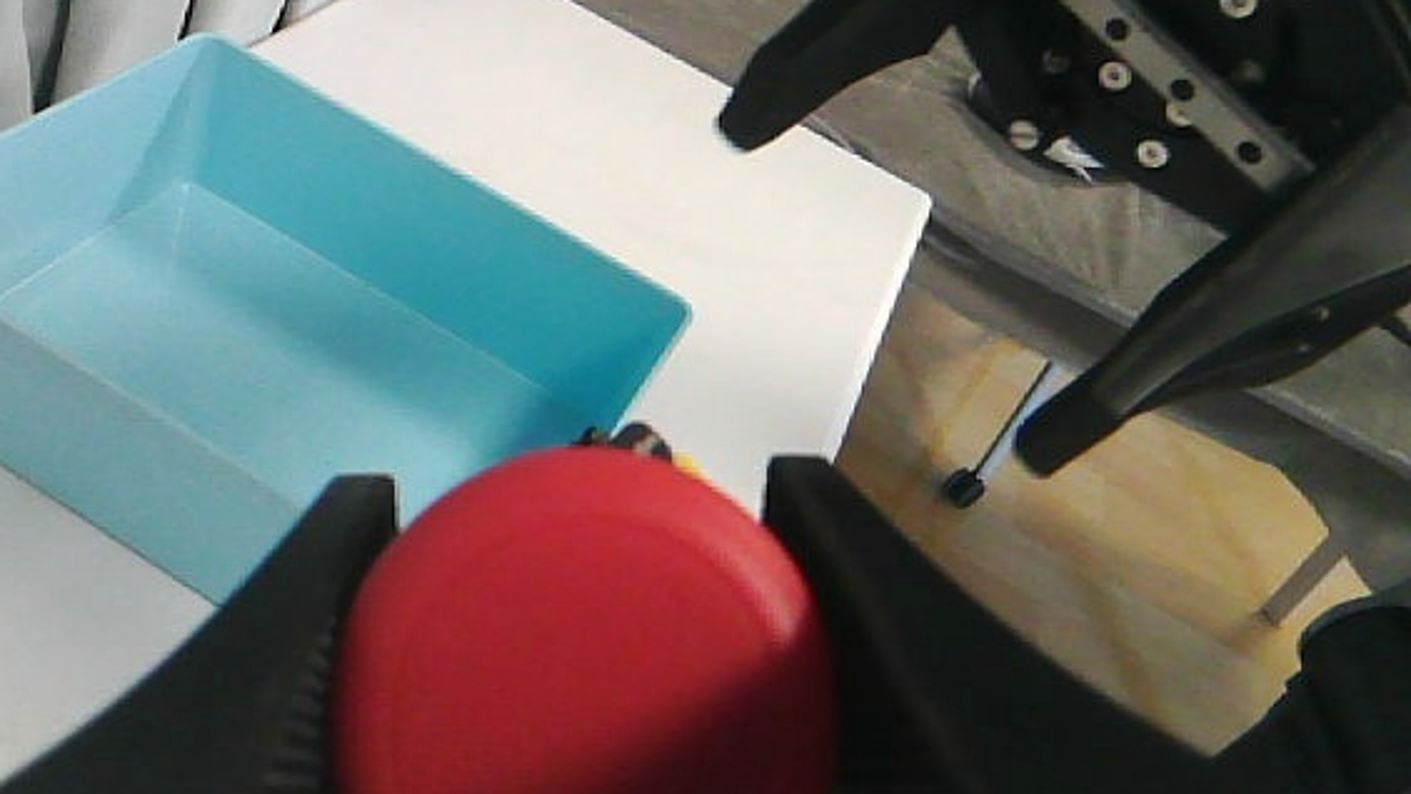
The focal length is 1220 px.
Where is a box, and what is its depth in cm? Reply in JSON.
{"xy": [193, 298], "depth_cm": 65.6}
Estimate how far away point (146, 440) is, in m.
0.488
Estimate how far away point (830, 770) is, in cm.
9.1
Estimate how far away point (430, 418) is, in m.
0.653
